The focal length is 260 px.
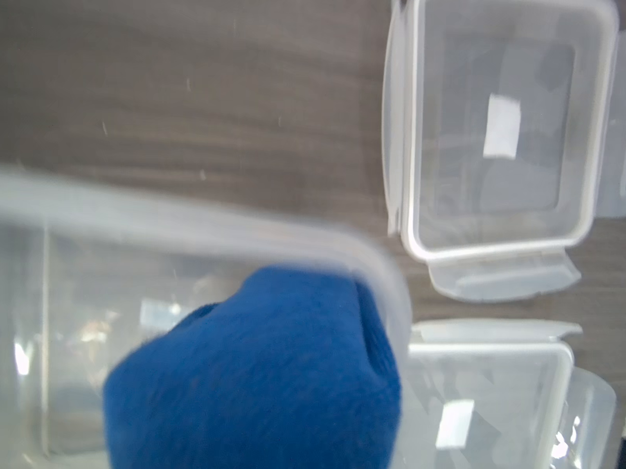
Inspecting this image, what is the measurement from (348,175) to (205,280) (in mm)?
110

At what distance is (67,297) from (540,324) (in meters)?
0.338

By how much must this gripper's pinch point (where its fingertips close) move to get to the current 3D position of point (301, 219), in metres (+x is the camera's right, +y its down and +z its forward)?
(-0.007, -0.060, 0.075)

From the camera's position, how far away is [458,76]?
0.182 metres

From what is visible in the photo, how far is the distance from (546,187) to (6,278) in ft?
1.176

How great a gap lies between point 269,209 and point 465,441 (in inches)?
9.24

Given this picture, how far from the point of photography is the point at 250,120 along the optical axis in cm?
15.7

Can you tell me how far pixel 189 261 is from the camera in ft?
0.518

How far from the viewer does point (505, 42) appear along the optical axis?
18.7 cm

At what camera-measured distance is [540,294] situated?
0.714 ft

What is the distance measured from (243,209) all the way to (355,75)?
0.347ft

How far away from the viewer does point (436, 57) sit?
17.8 centimetres

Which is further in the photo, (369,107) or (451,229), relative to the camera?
(451,229)

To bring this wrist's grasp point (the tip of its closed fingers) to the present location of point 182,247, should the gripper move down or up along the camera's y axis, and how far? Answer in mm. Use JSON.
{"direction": "up", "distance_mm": 44}

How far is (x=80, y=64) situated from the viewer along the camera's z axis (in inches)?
5.36

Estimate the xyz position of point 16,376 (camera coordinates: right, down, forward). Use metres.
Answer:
(-0.167, 0.075, 0.144)

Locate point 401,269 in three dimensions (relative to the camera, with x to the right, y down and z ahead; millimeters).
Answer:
(62, 23, 188)

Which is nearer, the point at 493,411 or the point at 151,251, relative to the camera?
the point at 151,251

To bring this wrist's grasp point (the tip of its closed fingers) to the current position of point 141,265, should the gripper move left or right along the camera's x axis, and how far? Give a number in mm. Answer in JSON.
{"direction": "left", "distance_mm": 100}

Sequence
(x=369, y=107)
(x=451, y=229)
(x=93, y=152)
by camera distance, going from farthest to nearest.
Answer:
(x=451, y=229) > (x=369, y=107) > (x=93, y=152)

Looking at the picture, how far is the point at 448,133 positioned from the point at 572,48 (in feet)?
0.390

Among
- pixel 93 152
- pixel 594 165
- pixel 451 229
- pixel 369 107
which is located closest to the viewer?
pixel 93 152

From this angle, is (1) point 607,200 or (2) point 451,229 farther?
(1) point 607,200

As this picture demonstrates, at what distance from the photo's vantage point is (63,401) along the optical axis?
0.151 metres

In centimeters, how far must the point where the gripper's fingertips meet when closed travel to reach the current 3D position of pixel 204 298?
9.6

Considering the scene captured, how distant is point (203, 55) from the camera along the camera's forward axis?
5.83 inches

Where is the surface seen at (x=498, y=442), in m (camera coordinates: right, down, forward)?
(0.156, 0.164, 0.223)
